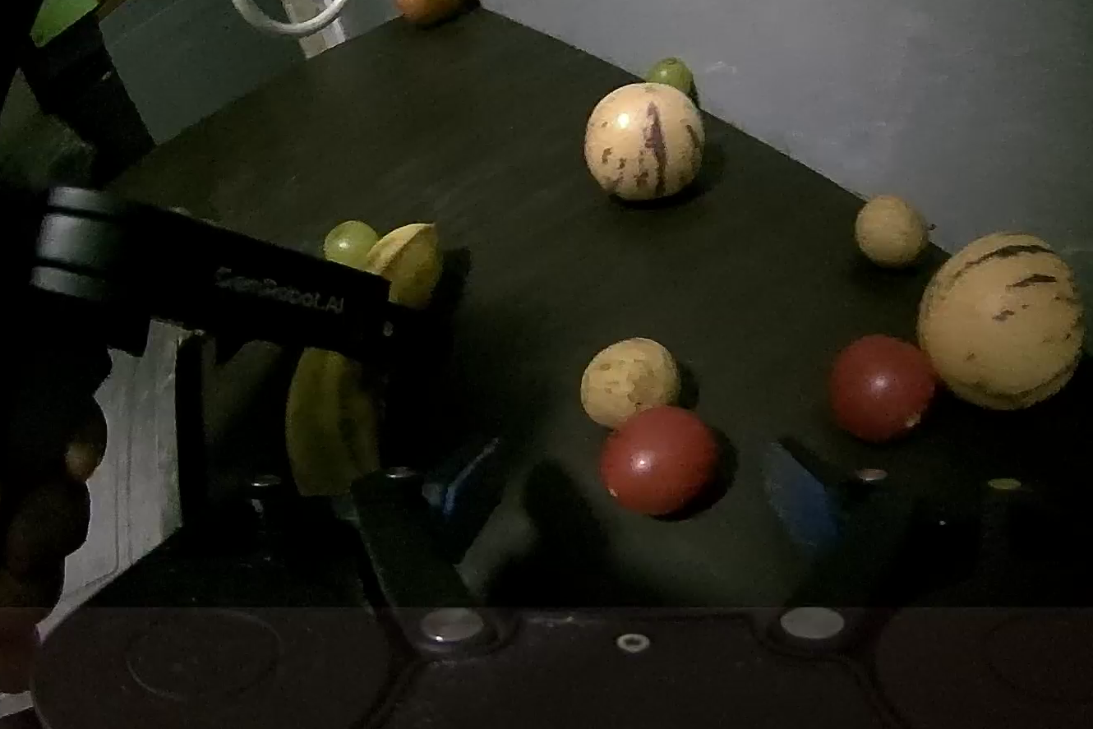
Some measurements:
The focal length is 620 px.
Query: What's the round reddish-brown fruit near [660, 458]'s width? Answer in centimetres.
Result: About 3.1 cm.
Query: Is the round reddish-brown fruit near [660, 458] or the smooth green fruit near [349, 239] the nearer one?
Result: It looks like the round reddish-brown fruit is nearer.
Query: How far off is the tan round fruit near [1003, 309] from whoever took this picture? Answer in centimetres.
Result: Around 14.3 cm.
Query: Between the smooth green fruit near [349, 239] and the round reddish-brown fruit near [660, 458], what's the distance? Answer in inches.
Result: 6.9 in or so.
